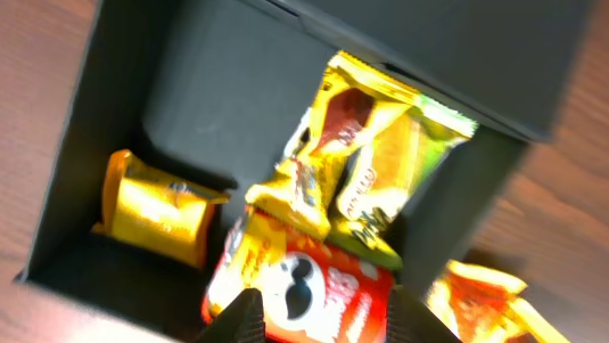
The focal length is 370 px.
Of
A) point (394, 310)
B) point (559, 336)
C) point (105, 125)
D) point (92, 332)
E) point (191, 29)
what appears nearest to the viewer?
point (394, 310)

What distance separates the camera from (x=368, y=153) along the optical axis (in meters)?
0.22

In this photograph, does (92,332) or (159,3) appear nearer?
(159,3)

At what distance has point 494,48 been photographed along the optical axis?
15.3 centimetres

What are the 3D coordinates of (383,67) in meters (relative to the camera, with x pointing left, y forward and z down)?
(-0.039, 0.182, -0.051)

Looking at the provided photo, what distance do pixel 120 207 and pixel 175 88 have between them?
8.3 centimetres

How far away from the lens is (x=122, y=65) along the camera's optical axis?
19.5 centimetres

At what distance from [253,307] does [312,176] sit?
13.5cm

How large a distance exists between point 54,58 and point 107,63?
0.09 m

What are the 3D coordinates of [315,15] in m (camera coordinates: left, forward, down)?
(-0.005, 0.144, -0.060)

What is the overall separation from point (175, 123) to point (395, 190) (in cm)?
14.7

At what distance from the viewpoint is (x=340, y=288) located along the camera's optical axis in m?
0.21

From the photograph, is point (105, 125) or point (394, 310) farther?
point (105, 125)

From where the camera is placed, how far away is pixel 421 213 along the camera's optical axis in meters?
0.24

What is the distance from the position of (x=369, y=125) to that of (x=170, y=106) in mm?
128

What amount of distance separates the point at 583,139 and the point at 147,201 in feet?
0.93

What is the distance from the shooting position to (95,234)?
239 millimetres

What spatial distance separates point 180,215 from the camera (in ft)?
0.77

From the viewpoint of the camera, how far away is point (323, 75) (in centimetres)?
23.0

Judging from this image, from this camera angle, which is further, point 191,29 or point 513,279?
point 513,279

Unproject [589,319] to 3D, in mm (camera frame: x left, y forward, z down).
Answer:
(-223, 274, 116)

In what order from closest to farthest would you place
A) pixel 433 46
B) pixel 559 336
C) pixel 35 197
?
pixel 433 46, pixel 559 336, pixel 35 197

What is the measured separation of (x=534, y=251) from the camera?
260 mm
